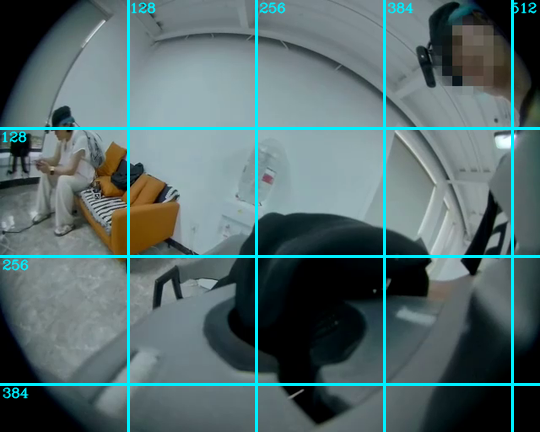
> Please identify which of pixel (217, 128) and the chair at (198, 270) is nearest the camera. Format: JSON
{"result": "chair at (198, 270)"}
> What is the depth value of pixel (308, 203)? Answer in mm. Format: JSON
{"result_mm": 1227}
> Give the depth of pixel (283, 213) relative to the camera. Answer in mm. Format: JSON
{"result_mm": 1233}
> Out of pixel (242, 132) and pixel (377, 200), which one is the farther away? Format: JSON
{"result": "pixel (377, 200)"}
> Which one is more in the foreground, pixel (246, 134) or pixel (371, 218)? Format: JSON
{"result": "pixel (246, 134)"}
